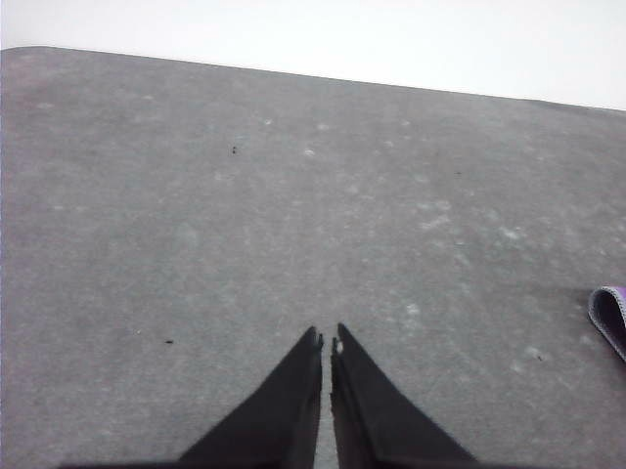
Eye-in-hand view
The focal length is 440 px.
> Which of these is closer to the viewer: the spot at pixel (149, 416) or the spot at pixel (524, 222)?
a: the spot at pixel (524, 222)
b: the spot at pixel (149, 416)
b
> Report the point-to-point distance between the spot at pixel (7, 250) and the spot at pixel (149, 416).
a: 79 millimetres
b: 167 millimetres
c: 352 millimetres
b
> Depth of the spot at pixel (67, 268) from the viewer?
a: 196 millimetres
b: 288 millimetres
b
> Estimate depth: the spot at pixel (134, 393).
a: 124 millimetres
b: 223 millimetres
b
